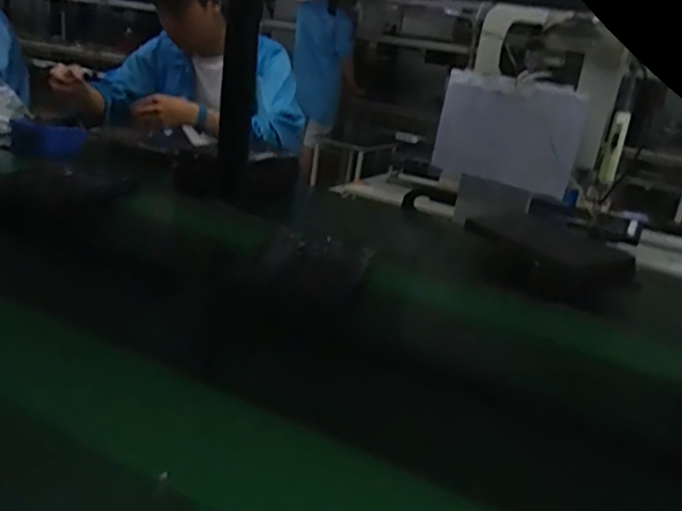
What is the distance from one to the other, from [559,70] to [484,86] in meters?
0.15

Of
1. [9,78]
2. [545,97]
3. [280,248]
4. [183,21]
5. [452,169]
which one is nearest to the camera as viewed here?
[280,248]

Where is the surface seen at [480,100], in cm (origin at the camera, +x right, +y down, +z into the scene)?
(28.8, -31.9, 127.7)

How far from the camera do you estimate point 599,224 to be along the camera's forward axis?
1.30m

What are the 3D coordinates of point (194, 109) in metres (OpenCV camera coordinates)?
(-0.363, -0.363, 1.541)

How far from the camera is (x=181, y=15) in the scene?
157.5cm

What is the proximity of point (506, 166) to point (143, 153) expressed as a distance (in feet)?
2.94

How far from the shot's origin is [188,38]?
1.65 metres

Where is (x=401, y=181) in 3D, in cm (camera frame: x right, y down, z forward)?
(17.5, -21.2, 178.6)

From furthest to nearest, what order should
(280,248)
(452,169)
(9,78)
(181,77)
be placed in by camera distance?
(9,78)
(181,77)
(452,169)
(280,248)

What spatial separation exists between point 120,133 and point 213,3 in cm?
39.9

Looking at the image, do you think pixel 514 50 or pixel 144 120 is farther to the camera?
pixel 144 120

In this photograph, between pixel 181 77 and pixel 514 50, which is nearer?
pixel 514 50

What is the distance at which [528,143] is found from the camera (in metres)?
1.26

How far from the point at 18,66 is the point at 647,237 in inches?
81.28

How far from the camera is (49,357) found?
75.8 centimetres

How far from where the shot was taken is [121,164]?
1.58m

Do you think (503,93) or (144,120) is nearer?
(503,93)

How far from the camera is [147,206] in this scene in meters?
1.25

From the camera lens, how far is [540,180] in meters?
1.28

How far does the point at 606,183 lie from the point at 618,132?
113mm

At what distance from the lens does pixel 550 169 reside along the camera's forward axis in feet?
4.13

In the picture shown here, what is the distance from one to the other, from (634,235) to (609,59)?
35.9cm
